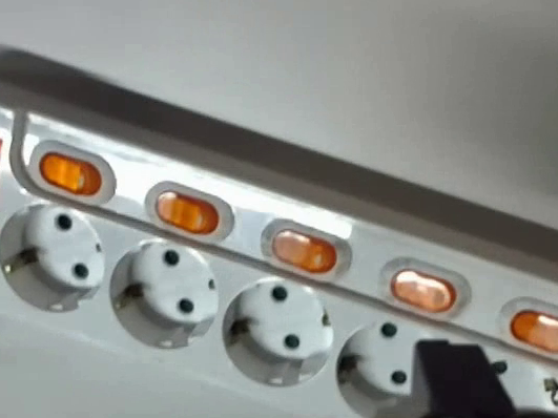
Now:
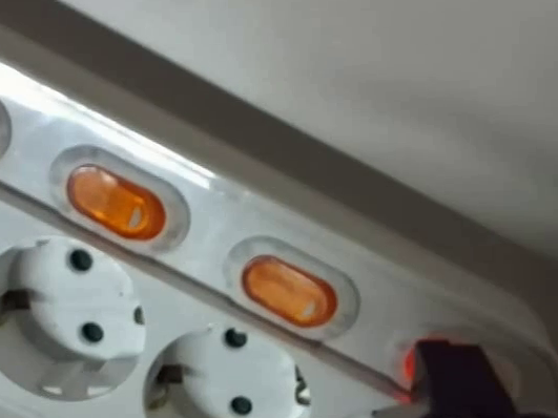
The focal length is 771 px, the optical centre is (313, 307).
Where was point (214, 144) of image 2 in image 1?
[470, 241]
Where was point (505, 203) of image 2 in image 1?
out of view
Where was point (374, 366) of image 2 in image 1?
out of view
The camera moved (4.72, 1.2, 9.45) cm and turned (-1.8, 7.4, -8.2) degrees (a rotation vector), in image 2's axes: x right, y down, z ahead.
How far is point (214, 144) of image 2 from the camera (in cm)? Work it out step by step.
In image 1: (470, 241)
Lens distortion: small
With the camera's turn undone = (470, 241) rotated by (1.8, -7.4, 8.2) degrees = (378, 234)
Parallax in x = 378 − 214 = 164 px
Pixels from centre = 378 − 313 = 65 px
Depth = (focal length × move right − pixels from centre × move ahead) / parallax = (771 × 4.72 − 65 × 9.45) / 164 = (3639.12 − 614.25) / 164 = 3024.87 / 164 = 18.4 cm
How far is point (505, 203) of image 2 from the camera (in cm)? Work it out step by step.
In image 1: out of view, so can't triangulate
Depth ≈ 19.9 cm
